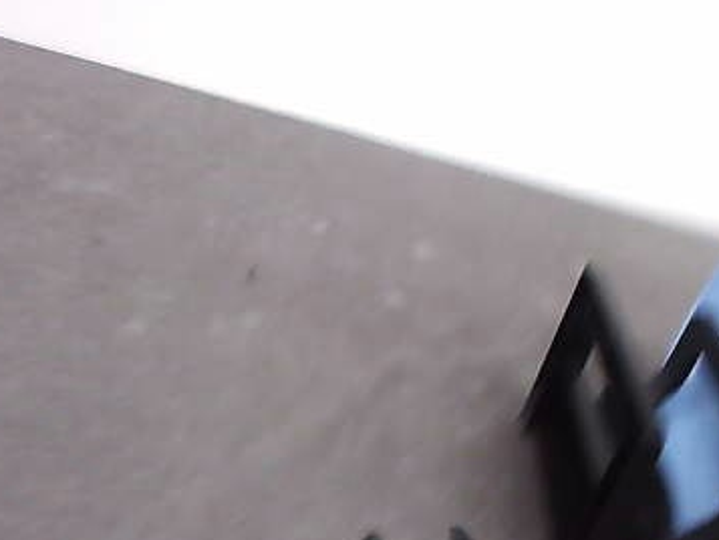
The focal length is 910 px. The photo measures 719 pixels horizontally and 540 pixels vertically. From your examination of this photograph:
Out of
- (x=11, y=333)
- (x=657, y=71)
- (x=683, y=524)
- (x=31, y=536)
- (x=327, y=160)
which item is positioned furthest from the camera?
(x=657, y=71)

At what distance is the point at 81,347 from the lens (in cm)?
38.1

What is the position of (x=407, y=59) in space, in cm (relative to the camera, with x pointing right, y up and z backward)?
(3.7, 16.0, -71.3)

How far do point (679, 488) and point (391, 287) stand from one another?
7.95 inches

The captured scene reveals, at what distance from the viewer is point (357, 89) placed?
2.379 ft

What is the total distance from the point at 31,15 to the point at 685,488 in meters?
0.59

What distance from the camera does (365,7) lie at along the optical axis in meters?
0.70

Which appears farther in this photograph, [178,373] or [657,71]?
[657,71]

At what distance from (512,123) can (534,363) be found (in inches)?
12.25

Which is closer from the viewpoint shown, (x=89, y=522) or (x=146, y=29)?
(x=89, y=522)

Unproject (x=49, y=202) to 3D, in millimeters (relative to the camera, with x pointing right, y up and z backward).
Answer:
(-160, 34, -492)

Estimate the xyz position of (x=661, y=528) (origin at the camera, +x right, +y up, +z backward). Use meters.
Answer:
(0.109, -0.094, -0.320)

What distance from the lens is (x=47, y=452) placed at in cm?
31.9

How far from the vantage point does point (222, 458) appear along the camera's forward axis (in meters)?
0.34

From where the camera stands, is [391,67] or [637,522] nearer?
[637,522]

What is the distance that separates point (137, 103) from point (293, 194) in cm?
15.4

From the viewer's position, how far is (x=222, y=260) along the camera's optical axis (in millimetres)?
482

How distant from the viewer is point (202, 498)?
31.5 centimetres

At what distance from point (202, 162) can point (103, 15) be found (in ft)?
0.62

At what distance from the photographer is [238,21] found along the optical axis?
71.0 cm

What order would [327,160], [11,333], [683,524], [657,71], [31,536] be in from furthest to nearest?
[657,71] → [327,160] → [11,333] → [683,524] → [31,536]

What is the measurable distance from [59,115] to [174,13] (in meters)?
0.15

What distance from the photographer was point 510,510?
1.149ft
